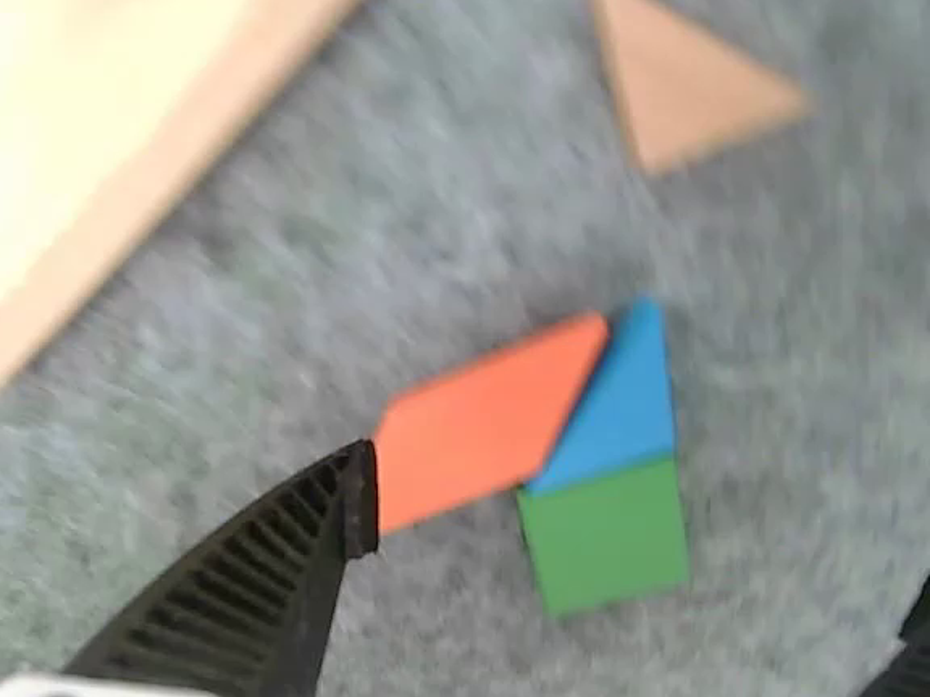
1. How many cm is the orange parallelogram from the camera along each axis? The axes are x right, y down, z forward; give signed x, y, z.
(1.2, 1.5, 15.5)
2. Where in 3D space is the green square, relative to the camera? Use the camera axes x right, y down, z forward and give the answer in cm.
(4.0, 4.2, 16.6)
